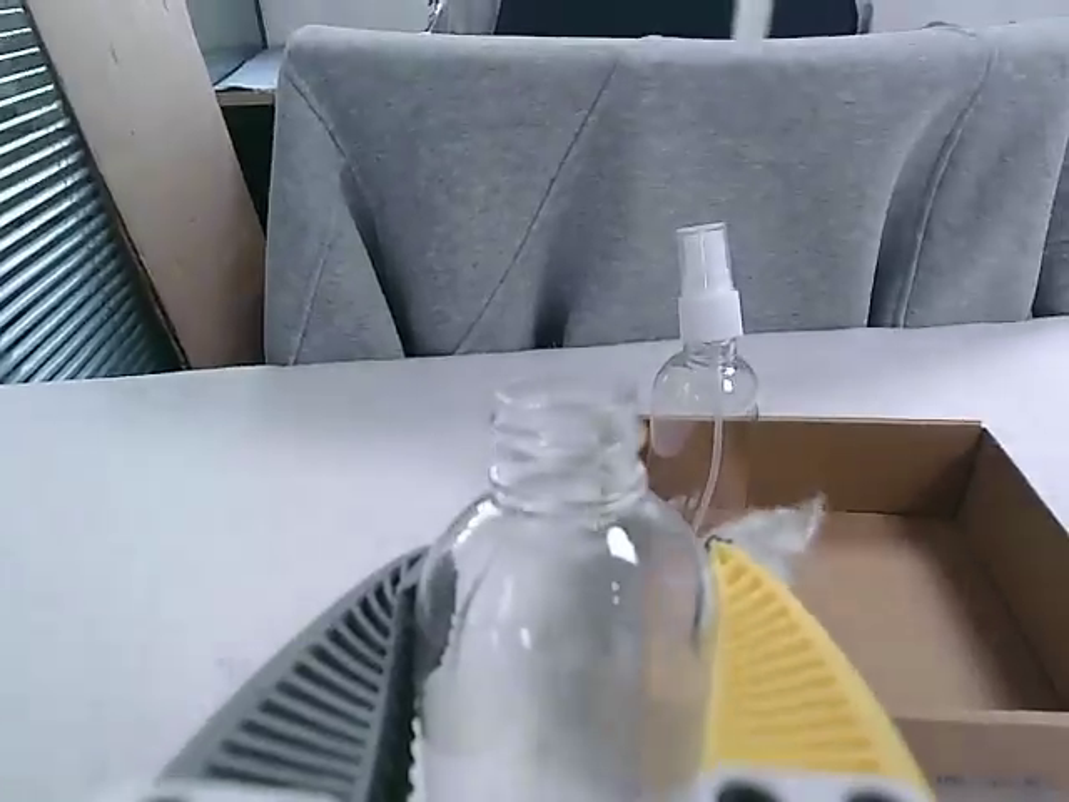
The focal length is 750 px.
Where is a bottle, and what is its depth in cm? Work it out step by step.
Location: (707, 383)
Endpoints: (658, 377), (758, 382)
Apparent span = √((758 − 658)² + (382 − 377)²) = 100 px
Physical span ≈ 3.9 cm
Distance from the camera = focal length × physical span ÷ apparent span = 750 × 3.9 ÷ 100 = 29.2 cm
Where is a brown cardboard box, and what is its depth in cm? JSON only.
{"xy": [932, 572], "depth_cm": 32.9}
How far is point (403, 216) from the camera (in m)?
0.48
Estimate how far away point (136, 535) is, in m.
0.37
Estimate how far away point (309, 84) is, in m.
0.44
